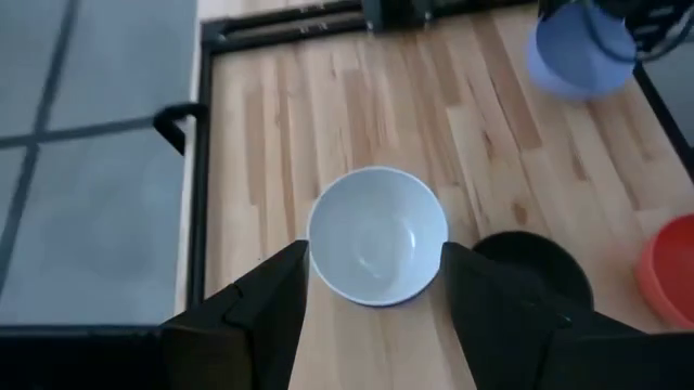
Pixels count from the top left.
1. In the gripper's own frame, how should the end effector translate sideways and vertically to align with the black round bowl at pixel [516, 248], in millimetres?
right by 201 millimetres; down by 157 millimetres
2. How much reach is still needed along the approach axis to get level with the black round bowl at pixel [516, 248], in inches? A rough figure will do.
about 12 inches
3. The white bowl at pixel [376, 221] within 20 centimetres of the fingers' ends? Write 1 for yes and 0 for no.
0
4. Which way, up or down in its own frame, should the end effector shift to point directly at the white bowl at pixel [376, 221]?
down
